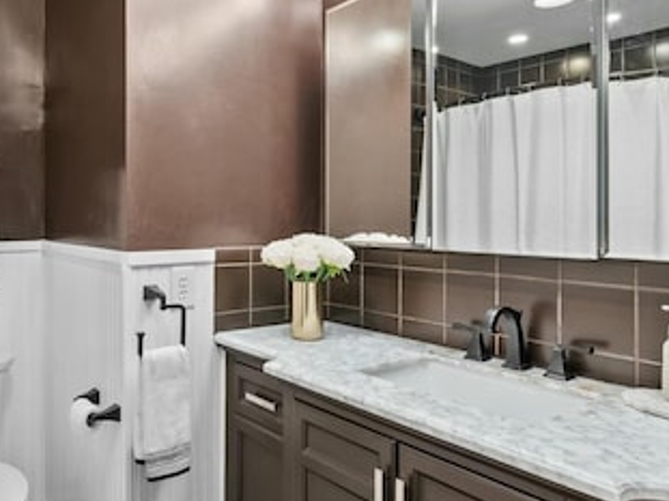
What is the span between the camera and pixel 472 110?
1720mm

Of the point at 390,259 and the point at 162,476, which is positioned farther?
the point at 390,259

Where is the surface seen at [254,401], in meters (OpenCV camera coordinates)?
(-0.26, 0.46, 1.70)

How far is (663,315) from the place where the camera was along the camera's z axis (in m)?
1.42

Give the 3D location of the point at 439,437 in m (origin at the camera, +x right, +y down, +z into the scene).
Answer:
(0.19, 0.36, 1.16)

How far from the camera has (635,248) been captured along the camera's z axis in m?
1.42

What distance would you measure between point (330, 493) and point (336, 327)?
725 millimetres

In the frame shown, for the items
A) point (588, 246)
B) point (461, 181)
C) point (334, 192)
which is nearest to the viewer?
point (588, 246)

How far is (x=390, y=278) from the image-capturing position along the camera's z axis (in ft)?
6.52

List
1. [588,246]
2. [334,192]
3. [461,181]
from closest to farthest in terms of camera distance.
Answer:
[588,246]
[461,181]
[334,192]

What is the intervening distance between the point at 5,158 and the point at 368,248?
1.53 meters

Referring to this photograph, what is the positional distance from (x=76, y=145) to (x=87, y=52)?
0.34 m

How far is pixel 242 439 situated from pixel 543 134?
126 cm

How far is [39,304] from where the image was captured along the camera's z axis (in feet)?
7.17

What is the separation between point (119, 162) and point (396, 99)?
0.94 m

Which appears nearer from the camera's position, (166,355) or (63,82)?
(166,355)

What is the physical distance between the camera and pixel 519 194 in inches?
64.0

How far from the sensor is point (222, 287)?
6.06ft

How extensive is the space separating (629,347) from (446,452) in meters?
0.58

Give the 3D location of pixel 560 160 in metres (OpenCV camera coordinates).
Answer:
(0.57, -0.24, 1.55)

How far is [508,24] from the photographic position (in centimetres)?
162

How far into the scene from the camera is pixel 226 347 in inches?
70.5

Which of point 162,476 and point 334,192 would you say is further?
point 334,192
